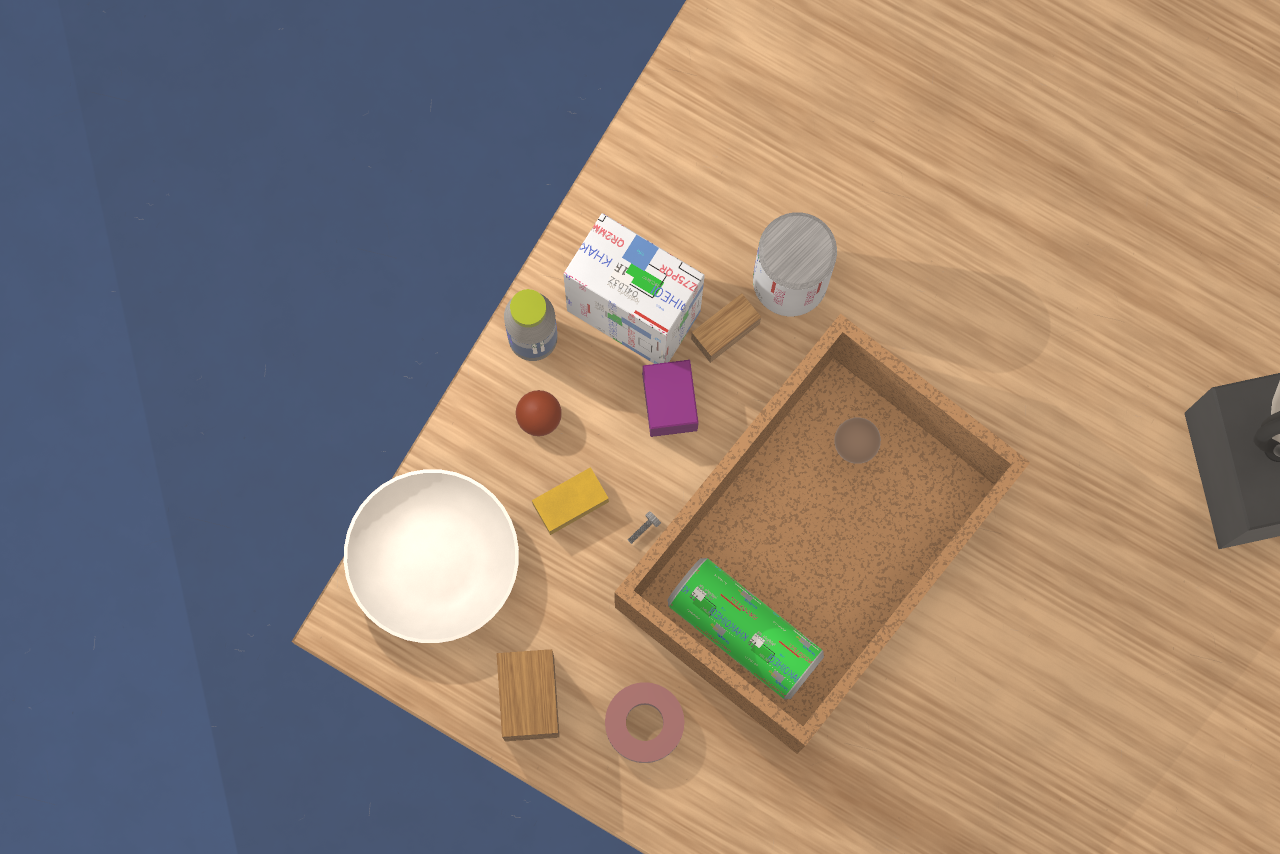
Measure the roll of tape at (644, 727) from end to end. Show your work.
Actual size: about 6.8 cm
Edges: (644, 682), (644, 762)
Apparent size = 762 - 682 = 80 px
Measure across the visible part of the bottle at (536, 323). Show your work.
Actual size: about 4.1 cm
Edges: (506, 328), (555, 321)
Apparent size = sqrt((555 - 506)^2 + (328 - 321)^2) = 49 px
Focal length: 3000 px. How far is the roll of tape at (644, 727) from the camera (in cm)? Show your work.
Distance = focal length * actual size / apparent size = 3000 * 6.8 / 80 = 255.0 cm
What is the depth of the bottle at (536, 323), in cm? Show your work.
Distance = focal length * actual size / apparent size = 3000 * 4.1 / 49 = 251.0 cm
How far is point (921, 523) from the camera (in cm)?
259.2
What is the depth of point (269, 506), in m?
3.485
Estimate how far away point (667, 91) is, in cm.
265.7
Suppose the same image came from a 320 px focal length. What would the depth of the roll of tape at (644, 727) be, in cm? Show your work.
Distance = focal length * actual size / apparent size = 320 * 6.8 / 80 = 27.2 cm
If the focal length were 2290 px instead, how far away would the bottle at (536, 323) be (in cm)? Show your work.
Distance = focal length * actual size / apparent size = 2290 * 4.1 / 49 = 191.6 cm
